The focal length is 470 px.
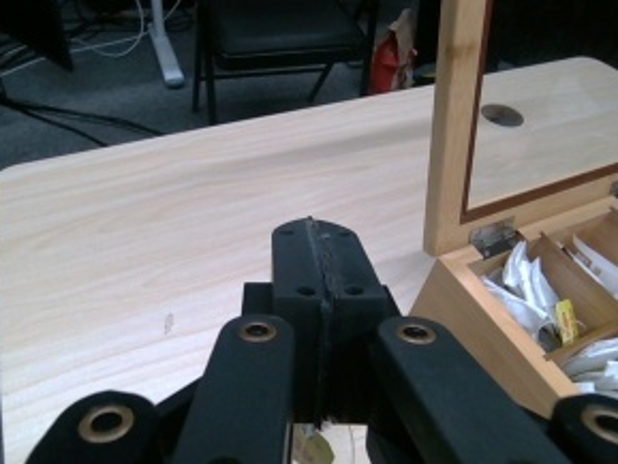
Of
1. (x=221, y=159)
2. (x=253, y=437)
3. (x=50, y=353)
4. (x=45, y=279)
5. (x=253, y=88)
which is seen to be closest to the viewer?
(x=253, y=437)

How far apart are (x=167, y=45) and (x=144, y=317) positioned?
5.920ft

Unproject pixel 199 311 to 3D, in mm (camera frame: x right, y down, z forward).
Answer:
(-81, 58, 335)

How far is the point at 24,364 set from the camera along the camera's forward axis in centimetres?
29.2

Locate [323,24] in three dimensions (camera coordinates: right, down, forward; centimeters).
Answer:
(3.6, -53.2, 120.1)

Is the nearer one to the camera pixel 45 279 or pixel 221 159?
pixel 45 279

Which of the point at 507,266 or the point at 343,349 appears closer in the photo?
the point at 343,349

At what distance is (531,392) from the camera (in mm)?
258

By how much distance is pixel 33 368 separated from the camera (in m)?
0.290

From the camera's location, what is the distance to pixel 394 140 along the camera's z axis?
516mm

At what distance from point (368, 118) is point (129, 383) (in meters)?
0.385

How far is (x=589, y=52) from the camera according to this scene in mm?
308

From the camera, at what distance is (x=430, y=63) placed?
1722 millimetres

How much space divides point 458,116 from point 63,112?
162.5 cm

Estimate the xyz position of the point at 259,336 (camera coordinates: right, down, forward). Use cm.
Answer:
(-0.8, 1.7, 7.3)

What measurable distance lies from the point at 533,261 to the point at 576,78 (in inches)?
4.81

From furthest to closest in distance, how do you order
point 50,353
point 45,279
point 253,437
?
point 45,279
point 50,353
point 253,437

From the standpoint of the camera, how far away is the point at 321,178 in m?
0.456

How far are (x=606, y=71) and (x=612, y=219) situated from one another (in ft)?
0.339

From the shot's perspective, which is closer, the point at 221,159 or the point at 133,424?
the point at 133,424

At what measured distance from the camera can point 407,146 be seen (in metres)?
0.510

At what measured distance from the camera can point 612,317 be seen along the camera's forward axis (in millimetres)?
293

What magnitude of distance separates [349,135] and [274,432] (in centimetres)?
47.9
